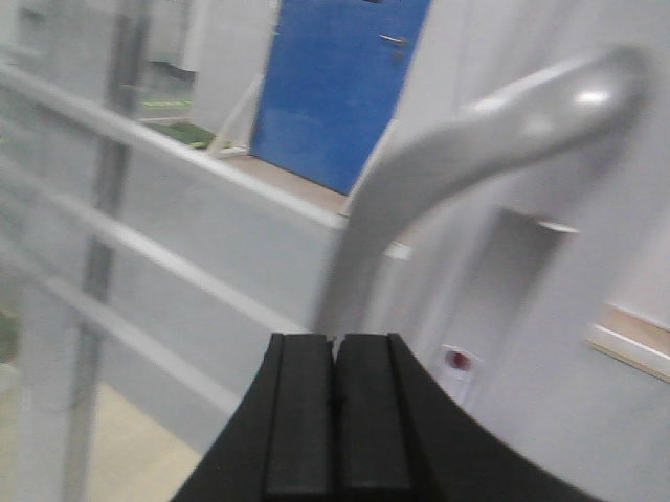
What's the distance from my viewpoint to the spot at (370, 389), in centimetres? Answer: about 10 centimetres
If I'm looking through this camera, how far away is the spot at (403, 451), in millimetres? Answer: about 83 millimetres
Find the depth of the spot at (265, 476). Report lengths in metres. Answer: about 0.08 metres
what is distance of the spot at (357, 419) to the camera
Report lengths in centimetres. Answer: about 9 centimetres
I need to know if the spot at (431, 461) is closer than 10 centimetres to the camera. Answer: yes
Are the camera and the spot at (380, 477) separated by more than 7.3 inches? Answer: no
